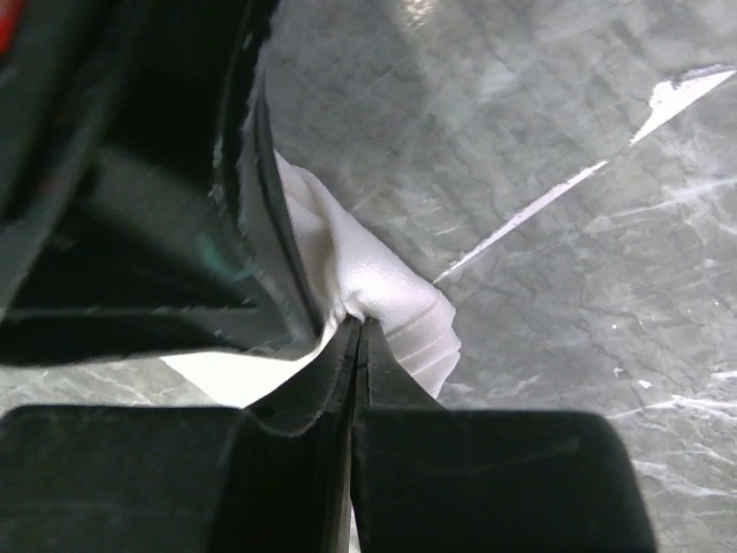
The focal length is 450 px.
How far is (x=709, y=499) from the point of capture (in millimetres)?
180

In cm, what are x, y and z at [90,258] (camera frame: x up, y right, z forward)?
(0.3, -5.4, 8.4)

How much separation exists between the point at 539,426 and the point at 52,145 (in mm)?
55

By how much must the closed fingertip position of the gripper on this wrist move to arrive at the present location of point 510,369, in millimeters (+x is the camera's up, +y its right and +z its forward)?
(-16, 54, 15)

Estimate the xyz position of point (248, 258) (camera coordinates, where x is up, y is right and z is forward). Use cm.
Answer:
(0.3, -2.6, 9.0)

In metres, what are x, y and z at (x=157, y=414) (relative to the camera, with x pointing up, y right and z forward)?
(-0.011, -0.016, 0.034)

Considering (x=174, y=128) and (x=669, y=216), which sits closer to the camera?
(x=174, y=128)

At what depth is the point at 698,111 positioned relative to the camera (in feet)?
0.40

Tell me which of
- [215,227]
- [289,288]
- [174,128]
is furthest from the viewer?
[289,288]

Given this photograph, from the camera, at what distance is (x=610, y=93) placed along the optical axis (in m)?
0.12

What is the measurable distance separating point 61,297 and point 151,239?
0.02 m

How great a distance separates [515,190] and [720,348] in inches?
3.57

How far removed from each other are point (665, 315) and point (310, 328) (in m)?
0.12

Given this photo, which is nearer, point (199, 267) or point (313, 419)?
point (313, 419)

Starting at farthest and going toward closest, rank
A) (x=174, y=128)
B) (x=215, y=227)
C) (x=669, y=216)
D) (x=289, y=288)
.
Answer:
1. (x=669, y=216)
2. (x=289, y=288)
3. (x=215, y=227)
4. (x=174, y=128)

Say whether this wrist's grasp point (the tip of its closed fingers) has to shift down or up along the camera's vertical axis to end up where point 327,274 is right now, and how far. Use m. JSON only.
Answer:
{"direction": "up", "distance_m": 0.018}

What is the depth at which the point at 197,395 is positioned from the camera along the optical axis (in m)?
0.19

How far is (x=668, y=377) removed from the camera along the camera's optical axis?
0.16 meters

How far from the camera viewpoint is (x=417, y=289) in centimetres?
14.7

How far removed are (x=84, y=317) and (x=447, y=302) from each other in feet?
0.34

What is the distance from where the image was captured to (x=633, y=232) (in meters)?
0.14

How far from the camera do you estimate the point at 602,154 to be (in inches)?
5.12

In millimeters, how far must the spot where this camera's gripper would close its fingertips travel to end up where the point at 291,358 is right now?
24

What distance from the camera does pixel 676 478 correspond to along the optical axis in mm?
177

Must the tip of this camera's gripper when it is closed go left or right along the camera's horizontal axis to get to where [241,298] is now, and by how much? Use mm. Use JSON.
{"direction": "left", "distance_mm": 26}

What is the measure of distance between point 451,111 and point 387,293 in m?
0.06

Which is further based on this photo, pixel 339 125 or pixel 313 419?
pixel 339 125
